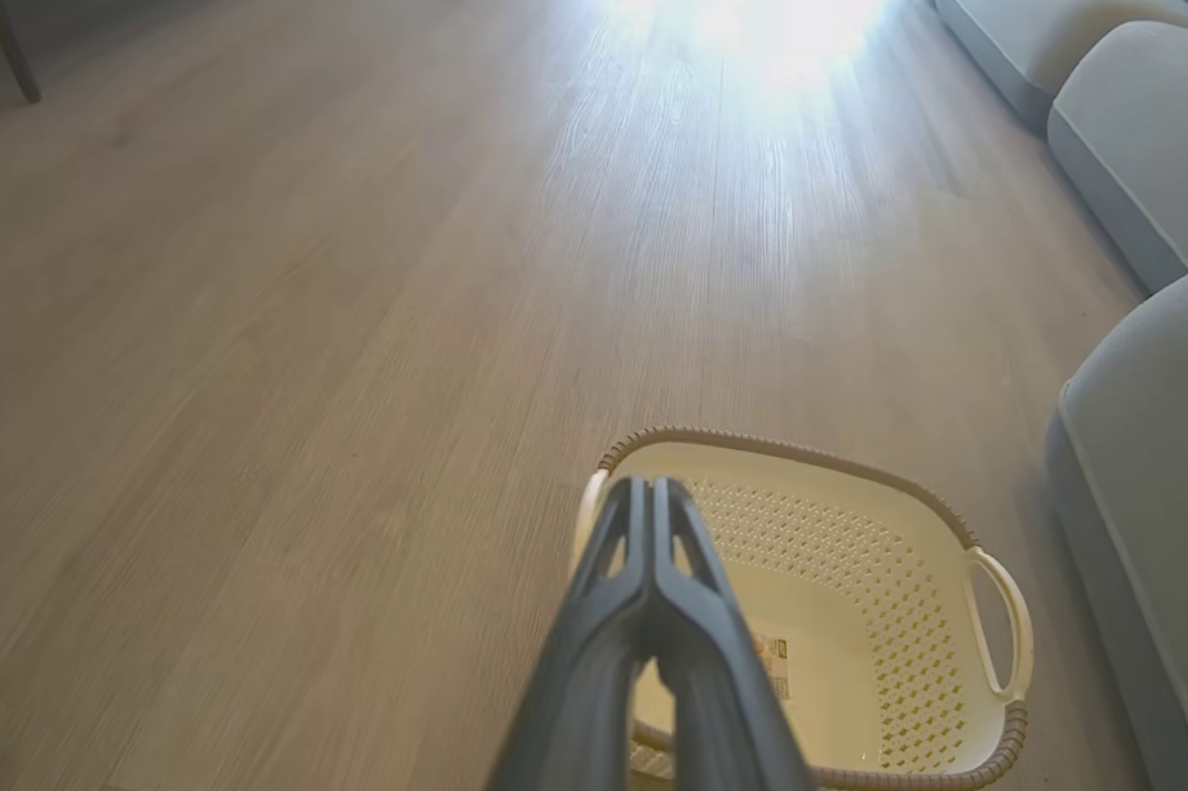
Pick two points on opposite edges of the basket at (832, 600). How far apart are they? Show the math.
Real size ~ 30.5 cm
Endpoints: (654, 428), (1007, 769)
Apparent size = sqrt((1007 - 654)**2 + (769 - 428)**2) = 491 px
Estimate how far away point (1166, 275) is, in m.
1.086
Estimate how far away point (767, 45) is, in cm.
163.1
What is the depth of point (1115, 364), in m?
0.611
